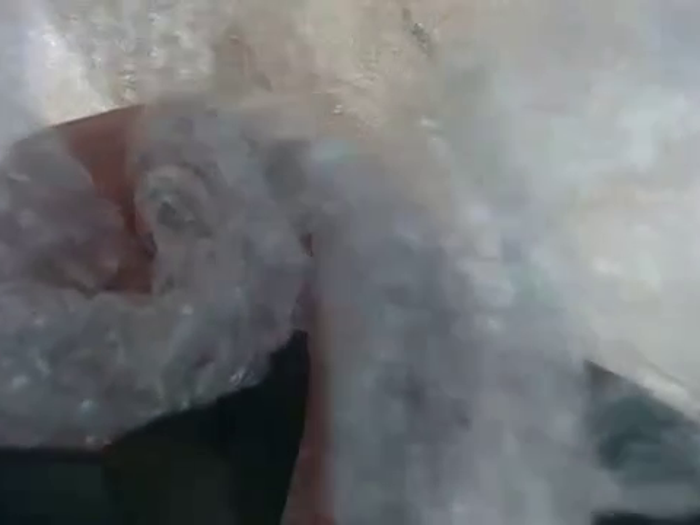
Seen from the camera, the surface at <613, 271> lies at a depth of 7 in.
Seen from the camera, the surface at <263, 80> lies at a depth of 7 in.
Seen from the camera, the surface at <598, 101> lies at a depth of 6 in.
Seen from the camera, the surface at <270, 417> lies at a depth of 3 in.
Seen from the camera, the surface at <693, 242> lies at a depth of 7 in.
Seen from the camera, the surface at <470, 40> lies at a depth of 6 in.
